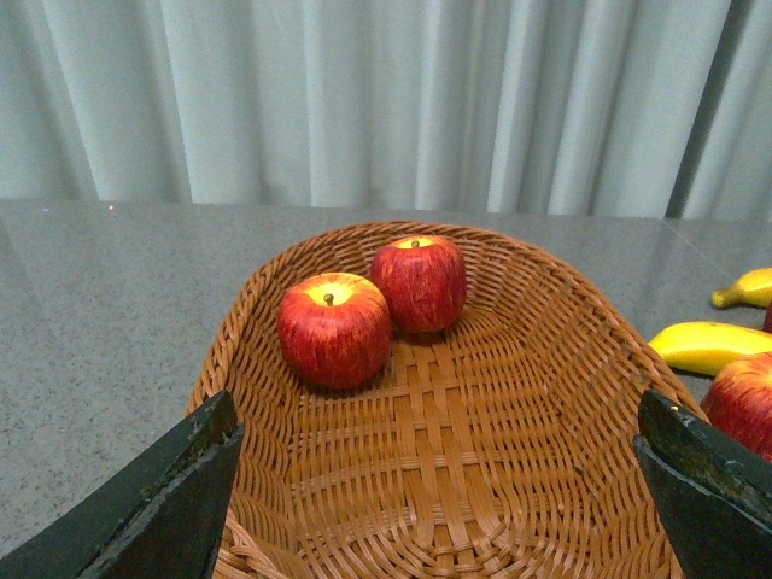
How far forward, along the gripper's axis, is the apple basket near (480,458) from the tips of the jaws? 107 millimetres ahead.
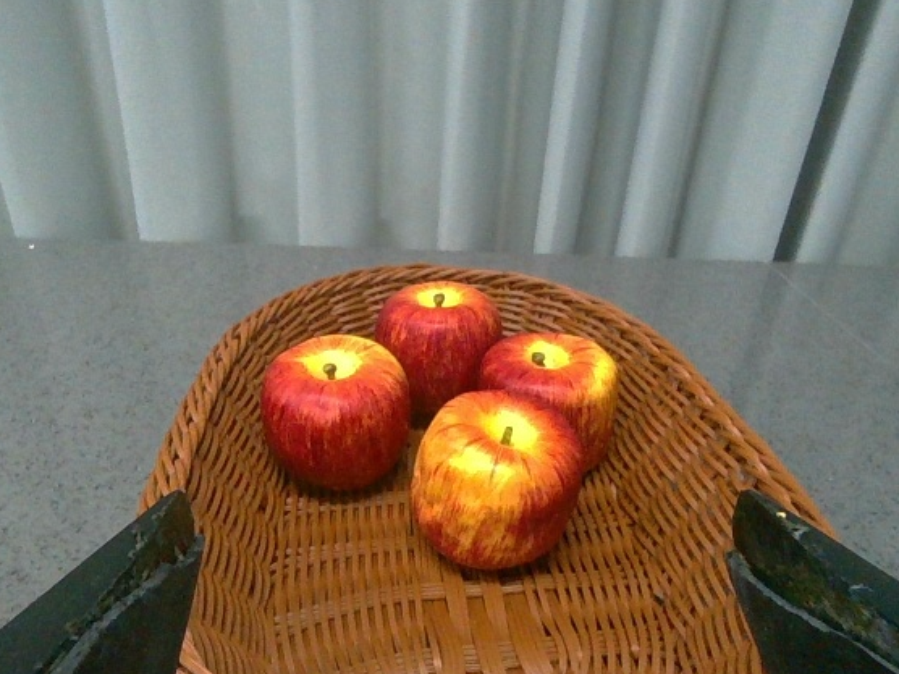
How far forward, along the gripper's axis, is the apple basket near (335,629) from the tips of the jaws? 84 millimetres ahead.
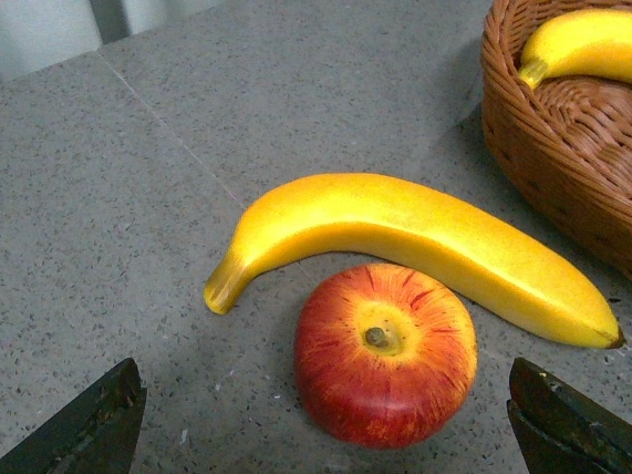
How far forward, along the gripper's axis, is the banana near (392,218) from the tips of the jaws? 122 millimetres ahead.
